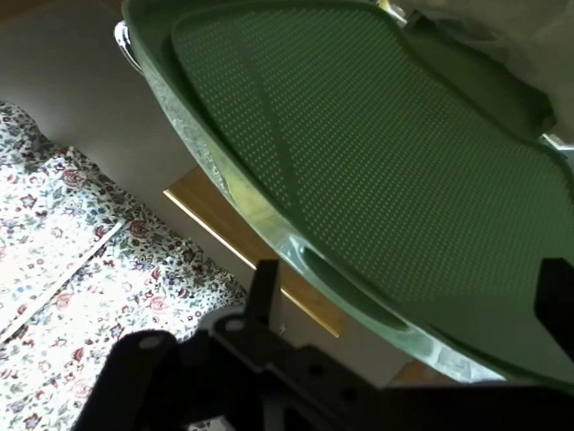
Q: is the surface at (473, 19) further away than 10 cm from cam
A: Yes.
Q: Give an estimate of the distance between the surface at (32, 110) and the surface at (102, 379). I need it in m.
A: About 1.689 m.
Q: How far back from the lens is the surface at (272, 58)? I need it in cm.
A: About 25.0 cm.
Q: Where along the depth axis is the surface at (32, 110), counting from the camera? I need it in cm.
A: About 156.5 cm.
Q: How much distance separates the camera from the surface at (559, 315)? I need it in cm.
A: About 13.8 cm.
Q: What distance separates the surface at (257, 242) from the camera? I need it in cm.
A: About 96.2 cm.
